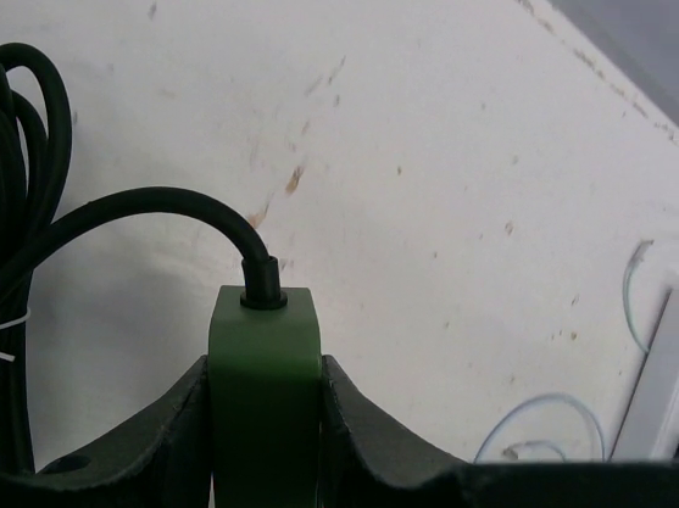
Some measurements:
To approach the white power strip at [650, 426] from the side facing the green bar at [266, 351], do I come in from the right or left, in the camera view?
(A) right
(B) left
B
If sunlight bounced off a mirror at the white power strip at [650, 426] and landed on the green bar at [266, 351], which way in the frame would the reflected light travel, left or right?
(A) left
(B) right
A
